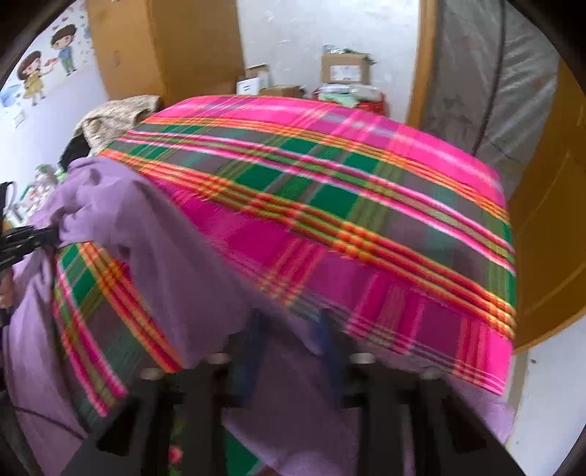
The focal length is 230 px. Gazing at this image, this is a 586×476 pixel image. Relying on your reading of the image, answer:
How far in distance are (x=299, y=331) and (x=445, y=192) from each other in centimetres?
20.9

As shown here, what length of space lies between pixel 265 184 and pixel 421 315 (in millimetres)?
172

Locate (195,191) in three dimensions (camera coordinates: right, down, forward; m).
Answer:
(-0.096, -0.067, 0.208)

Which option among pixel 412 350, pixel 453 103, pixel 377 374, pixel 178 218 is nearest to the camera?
pixel 377 374

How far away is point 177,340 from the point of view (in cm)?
11.3

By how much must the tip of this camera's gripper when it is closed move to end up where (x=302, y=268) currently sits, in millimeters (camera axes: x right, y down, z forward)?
(7, -29, 21)

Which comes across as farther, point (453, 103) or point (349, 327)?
point (453, 103)

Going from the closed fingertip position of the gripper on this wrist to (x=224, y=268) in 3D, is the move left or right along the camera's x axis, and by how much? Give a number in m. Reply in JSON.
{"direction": "left", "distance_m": 0.040}

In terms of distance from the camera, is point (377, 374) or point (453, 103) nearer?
point (377, 374)

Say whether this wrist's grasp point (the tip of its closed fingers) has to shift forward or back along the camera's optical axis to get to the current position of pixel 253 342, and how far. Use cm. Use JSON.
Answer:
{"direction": "back", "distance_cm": 4.4}

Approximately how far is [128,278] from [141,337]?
0.058 metres

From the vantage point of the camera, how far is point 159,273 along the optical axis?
12.1 cm

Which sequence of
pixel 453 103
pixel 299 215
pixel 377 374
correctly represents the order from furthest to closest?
pixel 453 103
pixel 299 215
pixel 377 374

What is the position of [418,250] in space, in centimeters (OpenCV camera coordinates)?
(9.8, -0.5, 15.3)

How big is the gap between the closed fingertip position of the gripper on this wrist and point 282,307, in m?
0.011

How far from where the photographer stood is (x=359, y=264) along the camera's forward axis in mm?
149

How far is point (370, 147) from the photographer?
240 millimetres

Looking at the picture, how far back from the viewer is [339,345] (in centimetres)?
8.4

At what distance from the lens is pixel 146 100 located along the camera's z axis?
0.677 metres

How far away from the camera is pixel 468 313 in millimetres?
119

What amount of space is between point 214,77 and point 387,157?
1.167 metres

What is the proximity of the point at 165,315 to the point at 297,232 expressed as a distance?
0.359 feet

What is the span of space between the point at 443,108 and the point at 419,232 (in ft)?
4.230

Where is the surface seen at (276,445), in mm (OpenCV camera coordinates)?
(-7, 96, 85)

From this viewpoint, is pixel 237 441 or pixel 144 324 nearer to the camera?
pixel 237 441

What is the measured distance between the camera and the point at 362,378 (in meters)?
0.065

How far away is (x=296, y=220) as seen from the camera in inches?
6.91
